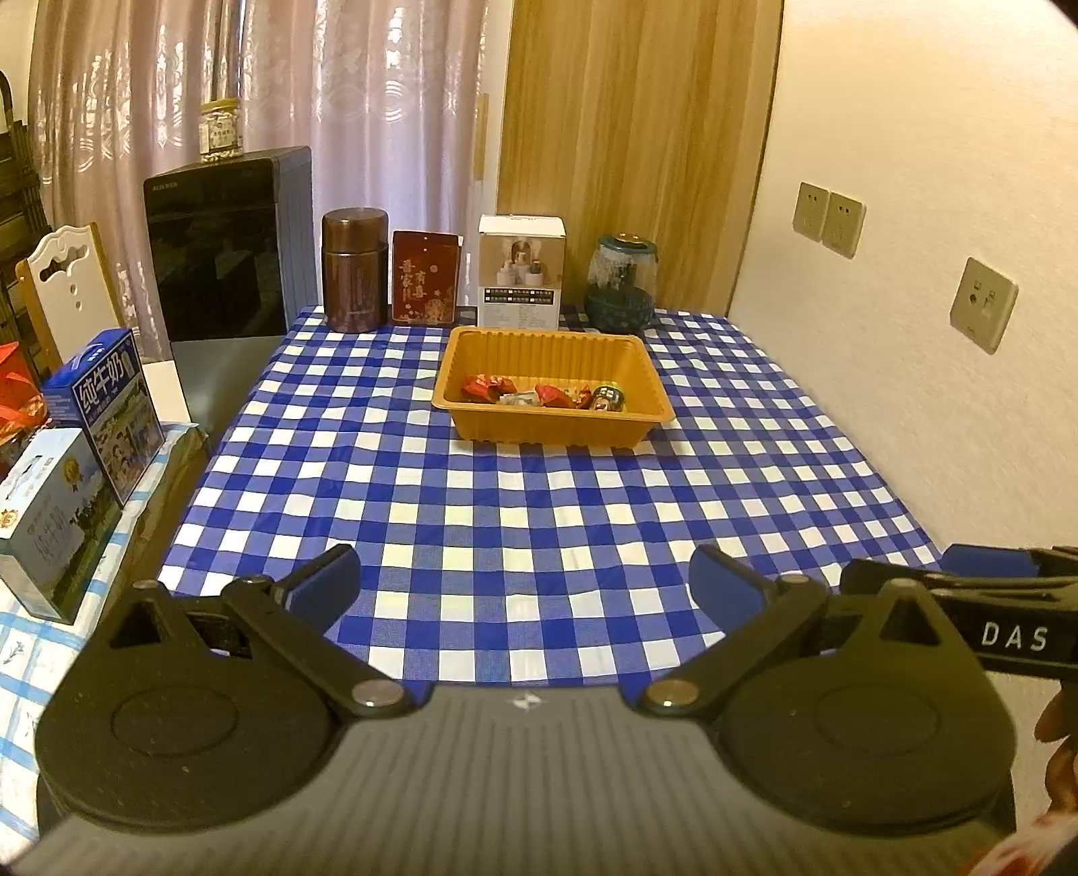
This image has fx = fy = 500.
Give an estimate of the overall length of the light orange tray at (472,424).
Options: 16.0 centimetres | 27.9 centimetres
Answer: 27.9 centimetres
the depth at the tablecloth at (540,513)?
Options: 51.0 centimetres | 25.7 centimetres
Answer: 51.0 centimetres
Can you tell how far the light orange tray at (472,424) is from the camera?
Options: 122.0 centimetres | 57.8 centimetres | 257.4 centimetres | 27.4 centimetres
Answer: 57.8 centimetres
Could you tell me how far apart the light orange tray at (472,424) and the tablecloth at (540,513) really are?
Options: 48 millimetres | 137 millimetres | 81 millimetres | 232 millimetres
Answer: 137 millimetres
